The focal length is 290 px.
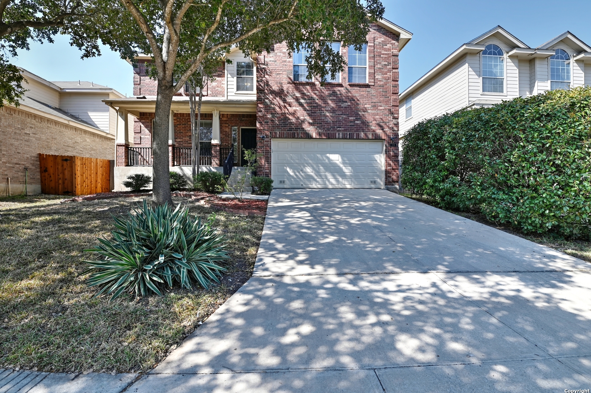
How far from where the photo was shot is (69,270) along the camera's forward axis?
11.8ft

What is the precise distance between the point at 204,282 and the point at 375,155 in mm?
10235

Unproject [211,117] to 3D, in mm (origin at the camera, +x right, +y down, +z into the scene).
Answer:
(-4212, -3982, 14563)

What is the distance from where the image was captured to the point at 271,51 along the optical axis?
1164cm

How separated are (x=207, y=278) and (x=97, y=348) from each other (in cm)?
132

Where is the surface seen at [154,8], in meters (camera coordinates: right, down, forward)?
(-3.54, -4.71, 7.23)

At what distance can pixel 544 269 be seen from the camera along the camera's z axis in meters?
3.86

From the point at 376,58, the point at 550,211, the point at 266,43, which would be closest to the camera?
the point at 550,211

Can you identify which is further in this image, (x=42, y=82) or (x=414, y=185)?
(x=42, y=82)

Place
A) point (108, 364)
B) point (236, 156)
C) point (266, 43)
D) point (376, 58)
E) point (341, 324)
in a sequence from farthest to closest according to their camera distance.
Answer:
1. point (236, 156)
2. point (376, 58)
3. point (266, 43)
4. point (341, 324)
5. point (108, 364)

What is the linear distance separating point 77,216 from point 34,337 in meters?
4.87

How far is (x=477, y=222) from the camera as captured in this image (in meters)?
6.29

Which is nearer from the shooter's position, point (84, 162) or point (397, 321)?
point (397, 321)

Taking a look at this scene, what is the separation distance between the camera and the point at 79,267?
12.1 ft

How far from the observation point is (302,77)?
465 inches

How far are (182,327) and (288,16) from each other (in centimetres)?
634

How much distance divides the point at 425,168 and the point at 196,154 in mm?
8659

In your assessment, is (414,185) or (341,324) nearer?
(341,324)

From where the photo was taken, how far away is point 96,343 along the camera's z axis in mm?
2231

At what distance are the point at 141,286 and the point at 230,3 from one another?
5.74 metres

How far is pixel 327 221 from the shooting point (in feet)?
20.6

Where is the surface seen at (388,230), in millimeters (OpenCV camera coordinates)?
(1761, 633, 5598)

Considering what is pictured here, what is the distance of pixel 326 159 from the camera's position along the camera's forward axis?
11978 millimetres
